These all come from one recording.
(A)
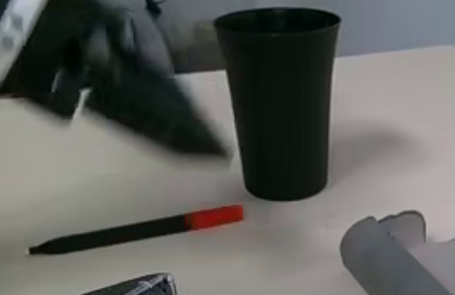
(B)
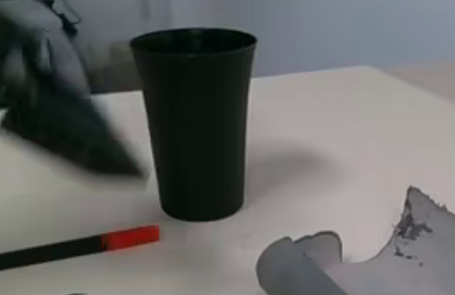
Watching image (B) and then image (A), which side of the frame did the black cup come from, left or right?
Left.
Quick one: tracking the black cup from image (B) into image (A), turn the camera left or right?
Right.
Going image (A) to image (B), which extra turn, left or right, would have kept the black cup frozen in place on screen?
Left.
